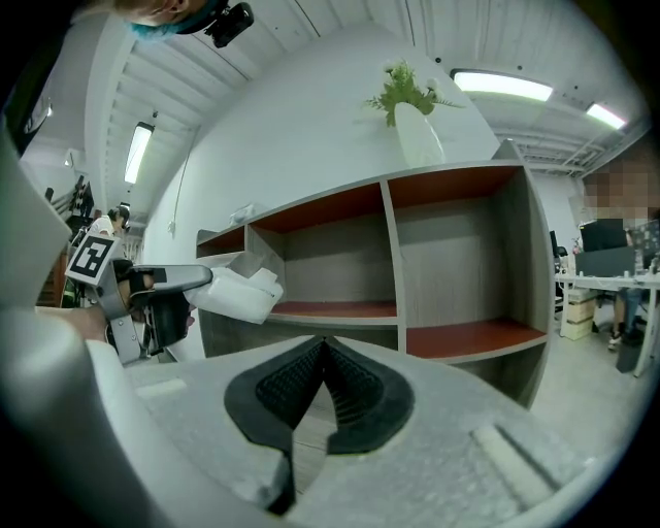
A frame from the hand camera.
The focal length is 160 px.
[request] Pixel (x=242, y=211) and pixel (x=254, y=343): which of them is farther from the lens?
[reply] pixel (x=254, y=343)
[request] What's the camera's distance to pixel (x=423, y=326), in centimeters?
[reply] 29.2
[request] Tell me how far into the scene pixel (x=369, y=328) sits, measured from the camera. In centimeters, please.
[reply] 33.3
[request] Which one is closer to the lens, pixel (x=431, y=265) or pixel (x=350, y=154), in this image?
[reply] pixel (x=431, y=265)
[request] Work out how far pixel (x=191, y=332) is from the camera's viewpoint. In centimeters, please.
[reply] 71.6
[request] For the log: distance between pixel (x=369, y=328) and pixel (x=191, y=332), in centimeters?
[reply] 105.2
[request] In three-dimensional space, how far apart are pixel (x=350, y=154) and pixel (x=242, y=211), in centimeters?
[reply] 32.6
